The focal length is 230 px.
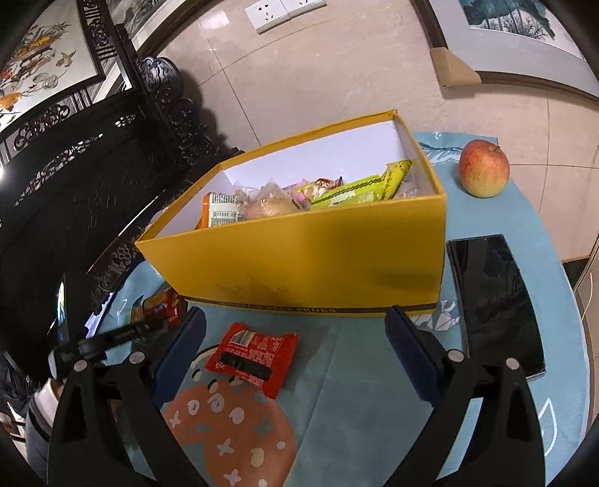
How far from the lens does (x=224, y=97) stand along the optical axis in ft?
1.620

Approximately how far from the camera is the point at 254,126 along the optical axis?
0.537 metres

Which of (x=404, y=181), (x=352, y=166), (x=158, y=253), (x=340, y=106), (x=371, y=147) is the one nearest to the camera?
(x=158, y=253)

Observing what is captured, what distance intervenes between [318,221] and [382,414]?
0.146 meters

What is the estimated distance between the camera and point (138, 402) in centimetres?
4.2

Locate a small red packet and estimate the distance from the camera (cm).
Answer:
[253, 356], 18.2 cm

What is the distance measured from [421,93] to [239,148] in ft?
1.614

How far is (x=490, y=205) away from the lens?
8.69 inches

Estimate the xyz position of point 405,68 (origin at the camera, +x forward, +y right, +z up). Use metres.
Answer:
(0.331, 0.222, 0.364)

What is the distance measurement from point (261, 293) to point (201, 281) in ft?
0.245

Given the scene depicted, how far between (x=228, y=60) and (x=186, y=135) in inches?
9.03

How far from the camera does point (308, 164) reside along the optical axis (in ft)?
1.141

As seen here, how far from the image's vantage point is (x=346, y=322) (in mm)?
200

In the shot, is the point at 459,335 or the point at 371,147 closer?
the point at 459,335

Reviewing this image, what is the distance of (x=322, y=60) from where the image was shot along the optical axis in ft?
1.228

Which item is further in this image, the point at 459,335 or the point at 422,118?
the point at 422,118

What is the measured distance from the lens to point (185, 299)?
1.007ft

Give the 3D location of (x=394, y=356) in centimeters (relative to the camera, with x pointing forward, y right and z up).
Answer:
(15.8, 7.8, -8.9)

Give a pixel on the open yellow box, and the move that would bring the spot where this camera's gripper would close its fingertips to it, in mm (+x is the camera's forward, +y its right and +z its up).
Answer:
(307,259), offset (30, 6, 27)
